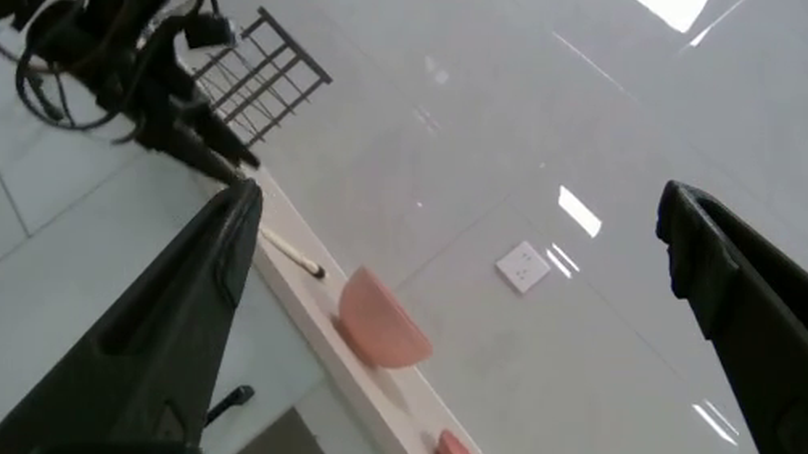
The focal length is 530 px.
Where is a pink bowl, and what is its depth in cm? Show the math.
Pixel: (388, 343)
Opposite edges: (344, 286), (407, 366)
Size in pixels = sqrt((407 - 344)**2 + (366 - 286)**2) = 102 px
Real size ~ 12.1 cm
Depth = focal length * real size / size in pixels = 530 * 12.1 / 102 = 62.9 cm
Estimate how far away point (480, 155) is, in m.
1.253
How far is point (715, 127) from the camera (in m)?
1.164
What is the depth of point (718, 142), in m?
1.151
